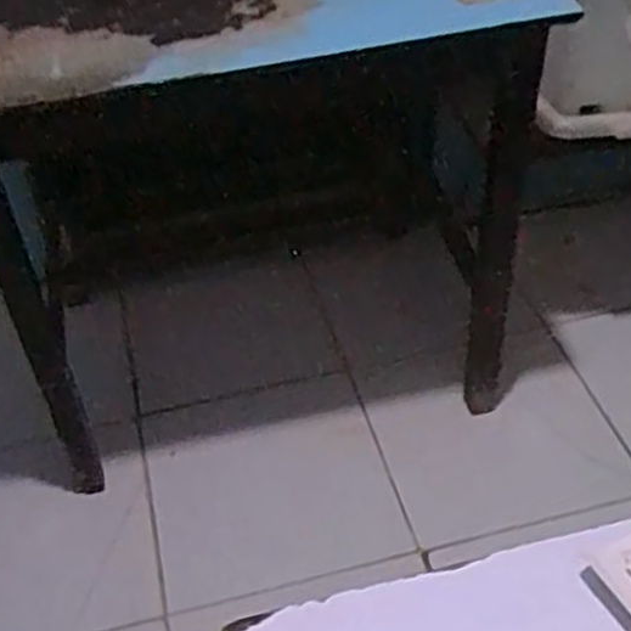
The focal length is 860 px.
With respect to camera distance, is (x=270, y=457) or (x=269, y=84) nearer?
(x=269, y=84)

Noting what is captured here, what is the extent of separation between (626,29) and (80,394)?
3.492 ft

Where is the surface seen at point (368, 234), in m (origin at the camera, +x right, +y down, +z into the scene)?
(0.089, -0.136, 1.442)

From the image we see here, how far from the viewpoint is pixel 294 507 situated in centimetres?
157.5

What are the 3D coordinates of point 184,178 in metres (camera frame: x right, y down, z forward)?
(-0.190, -0.199, 1.239)

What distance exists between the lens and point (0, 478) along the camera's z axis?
155.3cm

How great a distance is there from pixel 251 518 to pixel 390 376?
1.218 feet

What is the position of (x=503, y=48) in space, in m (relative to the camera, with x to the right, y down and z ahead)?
(0.237, -0.337, 1.085)

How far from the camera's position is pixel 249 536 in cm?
155.4

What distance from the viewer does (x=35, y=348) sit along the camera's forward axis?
1.549 m

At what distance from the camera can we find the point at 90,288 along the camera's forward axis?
1451 millimetres

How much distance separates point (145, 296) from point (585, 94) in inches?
30.55

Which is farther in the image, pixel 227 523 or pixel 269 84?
pixel 227 523

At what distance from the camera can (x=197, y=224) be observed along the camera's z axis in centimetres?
134.7

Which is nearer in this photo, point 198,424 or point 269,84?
point 269,84

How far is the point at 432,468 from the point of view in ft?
5.214

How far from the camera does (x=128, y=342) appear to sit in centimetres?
151.2

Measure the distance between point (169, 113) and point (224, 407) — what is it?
68.4 centimetres

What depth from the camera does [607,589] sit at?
0.518 metres

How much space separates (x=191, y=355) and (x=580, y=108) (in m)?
0.771

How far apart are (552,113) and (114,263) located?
72.7 centimetres
